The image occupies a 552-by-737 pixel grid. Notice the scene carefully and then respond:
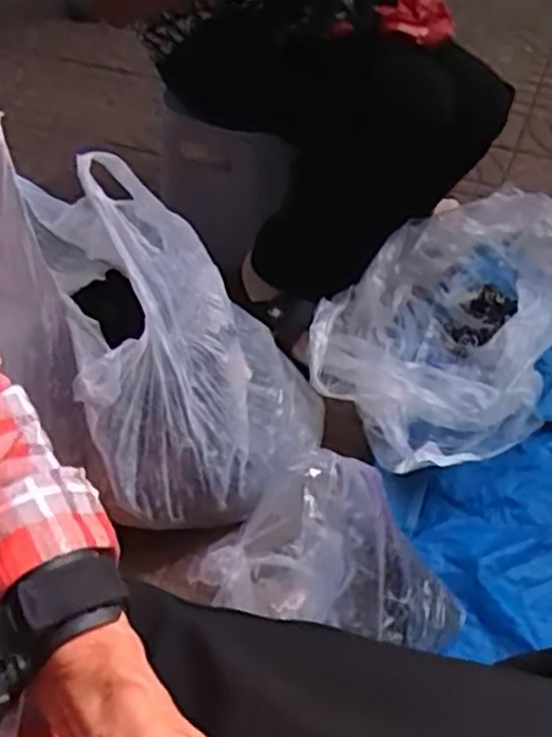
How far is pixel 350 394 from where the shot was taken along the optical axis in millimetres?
912

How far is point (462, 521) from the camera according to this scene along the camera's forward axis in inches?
36.92

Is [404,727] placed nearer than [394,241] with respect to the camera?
Yes

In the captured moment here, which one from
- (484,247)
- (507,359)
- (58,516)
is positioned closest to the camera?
(58,516)

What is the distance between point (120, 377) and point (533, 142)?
3.531 ft

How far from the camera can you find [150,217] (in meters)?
0.80

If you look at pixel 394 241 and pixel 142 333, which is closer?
pixel 142 333

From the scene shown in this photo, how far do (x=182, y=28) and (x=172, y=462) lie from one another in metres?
0.55

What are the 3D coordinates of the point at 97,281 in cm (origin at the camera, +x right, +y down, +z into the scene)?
(-22.0, -10.8, 96.6)

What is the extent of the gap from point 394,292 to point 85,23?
1106mm

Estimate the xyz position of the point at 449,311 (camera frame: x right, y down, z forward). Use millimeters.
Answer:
(250, -82, 1108)

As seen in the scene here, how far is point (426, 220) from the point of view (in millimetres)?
1047

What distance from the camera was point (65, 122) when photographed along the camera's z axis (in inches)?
59.90

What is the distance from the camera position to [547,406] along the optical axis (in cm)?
102.6

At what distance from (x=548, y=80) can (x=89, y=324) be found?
1.19m

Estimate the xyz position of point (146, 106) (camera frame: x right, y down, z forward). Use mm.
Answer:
(-252, -510, 1506)

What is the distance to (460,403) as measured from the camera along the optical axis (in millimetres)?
910

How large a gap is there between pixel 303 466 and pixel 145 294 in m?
0.22

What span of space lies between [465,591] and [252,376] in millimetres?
339

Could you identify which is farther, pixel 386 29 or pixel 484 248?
pixel 484 248

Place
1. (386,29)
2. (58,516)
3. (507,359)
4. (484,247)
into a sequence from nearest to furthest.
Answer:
(58,516), (386,29), (507,359), (484,247)

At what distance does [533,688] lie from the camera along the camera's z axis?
40.4cm

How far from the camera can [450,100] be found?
2.835 ft
